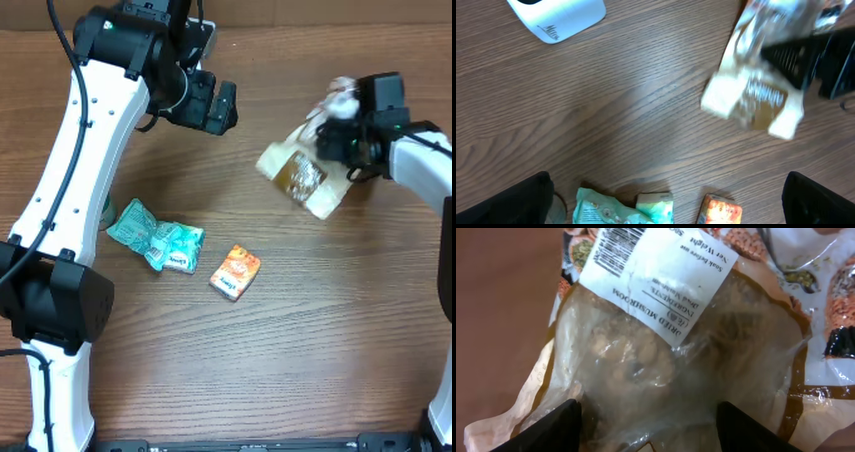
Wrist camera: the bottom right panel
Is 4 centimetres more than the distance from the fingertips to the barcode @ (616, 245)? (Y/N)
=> N
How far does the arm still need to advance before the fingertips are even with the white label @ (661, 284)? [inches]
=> Approx. 1.0 inches
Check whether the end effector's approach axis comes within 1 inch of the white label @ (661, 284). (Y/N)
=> N
